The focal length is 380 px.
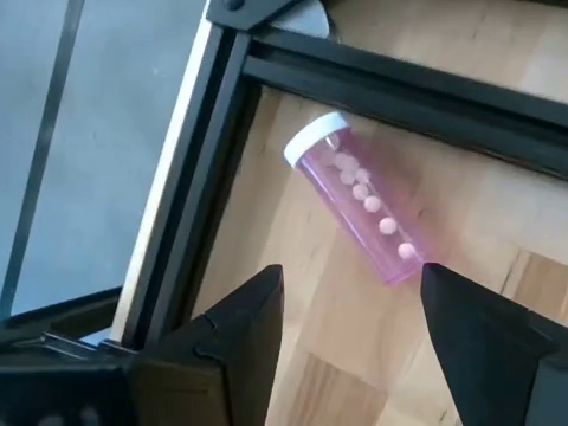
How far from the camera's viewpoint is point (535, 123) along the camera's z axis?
11.2 cm

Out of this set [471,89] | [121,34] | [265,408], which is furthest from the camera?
[121,34]

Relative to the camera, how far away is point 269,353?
87 millimetres

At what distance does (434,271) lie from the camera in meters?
0.095

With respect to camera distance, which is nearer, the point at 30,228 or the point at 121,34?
the point at 121,34

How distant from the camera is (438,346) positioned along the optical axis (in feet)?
0.300

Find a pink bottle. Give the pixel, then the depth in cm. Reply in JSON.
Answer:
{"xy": [359, 213], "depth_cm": 14.6}

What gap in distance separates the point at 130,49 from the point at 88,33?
0.688 feet

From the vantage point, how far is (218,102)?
156 mm

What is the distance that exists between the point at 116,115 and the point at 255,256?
1.342 m

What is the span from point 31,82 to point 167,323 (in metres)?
1.703

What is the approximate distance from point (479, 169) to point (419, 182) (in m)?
0.022

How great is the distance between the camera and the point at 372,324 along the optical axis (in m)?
0.154

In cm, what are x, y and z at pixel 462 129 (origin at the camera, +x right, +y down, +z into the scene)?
(5.9, -2.7, 12.1)

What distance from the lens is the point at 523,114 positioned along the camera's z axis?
0.365 ft

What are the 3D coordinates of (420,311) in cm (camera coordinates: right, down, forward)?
(5.4, 3.9, 14.5)

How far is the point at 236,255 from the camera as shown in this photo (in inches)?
7.06

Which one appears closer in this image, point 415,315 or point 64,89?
point 415,315
